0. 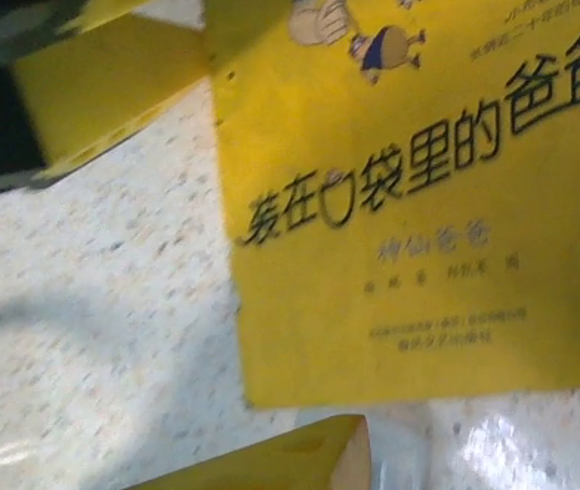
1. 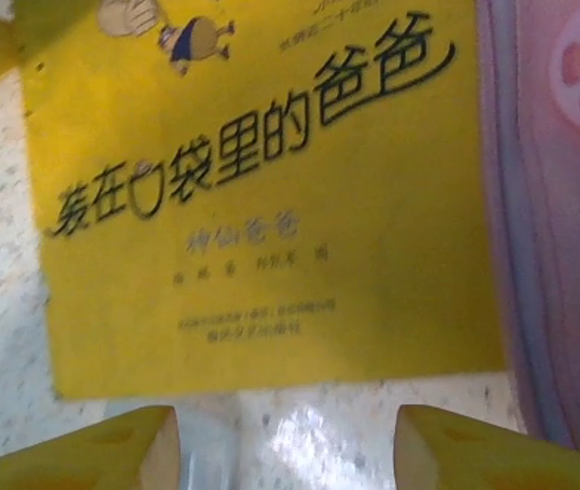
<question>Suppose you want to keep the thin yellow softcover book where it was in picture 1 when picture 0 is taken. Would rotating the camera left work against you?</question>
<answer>yes</answer>
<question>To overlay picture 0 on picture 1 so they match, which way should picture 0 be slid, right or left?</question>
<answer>left</answer>
